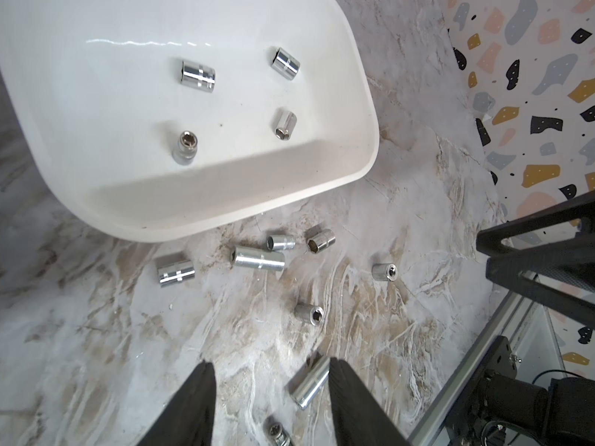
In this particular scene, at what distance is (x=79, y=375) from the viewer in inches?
5.80

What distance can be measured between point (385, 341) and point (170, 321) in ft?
0.803

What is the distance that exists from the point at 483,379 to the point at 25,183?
0.561 metres

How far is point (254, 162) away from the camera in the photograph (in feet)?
0.776

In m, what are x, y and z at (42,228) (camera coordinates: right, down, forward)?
(-0.166, 0.003, 0.147)

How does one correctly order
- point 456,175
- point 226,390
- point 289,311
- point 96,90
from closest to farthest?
point 96,90
point 226,390
point 289,311
point 456,175

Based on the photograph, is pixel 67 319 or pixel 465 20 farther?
pixel 465 20

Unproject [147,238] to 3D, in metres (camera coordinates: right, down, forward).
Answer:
(-0.079, 0.008, 0.124)

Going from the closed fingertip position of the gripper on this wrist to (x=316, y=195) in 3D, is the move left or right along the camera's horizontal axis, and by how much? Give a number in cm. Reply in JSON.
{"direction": "right", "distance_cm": 2.8}

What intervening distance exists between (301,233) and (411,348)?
211 mm

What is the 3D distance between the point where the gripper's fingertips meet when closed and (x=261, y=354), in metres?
0.140

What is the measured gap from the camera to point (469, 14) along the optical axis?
521 mm

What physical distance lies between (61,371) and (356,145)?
28.0cm

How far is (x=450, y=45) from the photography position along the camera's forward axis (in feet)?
1.617

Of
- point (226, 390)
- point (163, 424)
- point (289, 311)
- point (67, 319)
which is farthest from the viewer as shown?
point (289, 311)

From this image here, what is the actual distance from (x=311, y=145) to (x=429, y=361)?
0.306m

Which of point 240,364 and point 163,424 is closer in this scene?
point 163,424

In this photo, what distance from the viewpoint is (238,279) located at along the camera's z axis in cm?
21.6

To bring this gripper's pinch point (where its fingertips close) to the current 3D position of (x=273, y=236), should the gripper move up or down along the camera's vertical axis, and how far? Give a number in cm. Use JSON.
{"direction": "up", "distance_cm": 4.2}

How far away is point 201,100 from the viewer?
0.215 meters

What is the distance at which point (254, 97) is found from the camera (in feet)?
0.804

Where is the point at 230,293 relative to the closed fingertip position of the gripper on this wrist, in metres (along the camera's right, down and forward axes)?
(-0.049, 0.004, 0.117)

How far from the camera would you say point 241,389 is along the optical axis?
20.4 centimetres

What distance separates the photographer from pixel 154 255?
181 mm

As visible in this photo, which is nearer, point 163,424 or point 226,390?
point 163,424

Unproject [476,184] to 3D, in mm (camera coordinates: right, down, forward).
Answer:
(312, -63, 479)

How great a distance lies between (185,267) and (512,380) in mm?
469
